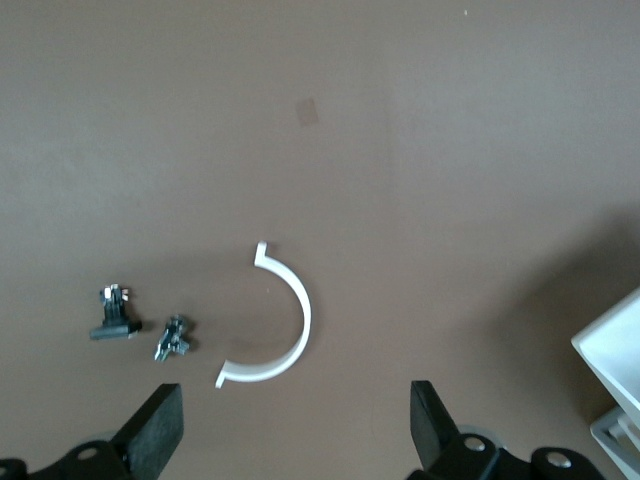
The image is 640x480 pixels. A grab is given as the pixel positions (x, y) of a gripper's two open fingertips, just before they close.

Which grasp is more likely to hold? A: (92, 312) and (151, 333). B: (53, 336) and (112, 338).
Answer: A

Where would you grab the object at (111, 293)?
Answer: [[93, 315], [142, 313]]

